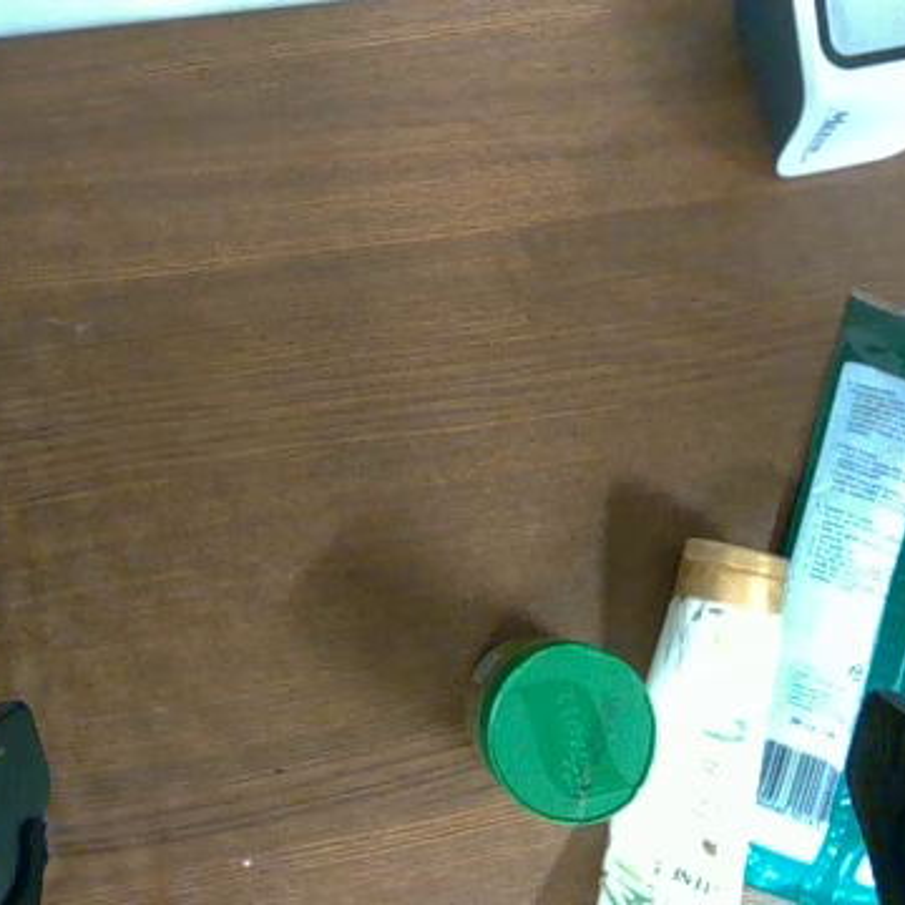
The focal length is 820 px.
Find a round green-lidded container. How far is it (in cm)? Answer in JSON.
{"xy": [559, 705], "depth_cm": 30.9}
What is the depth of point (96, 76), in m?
0.431
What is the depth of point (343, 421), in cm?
40.8
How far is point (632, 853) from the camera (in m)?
0.364
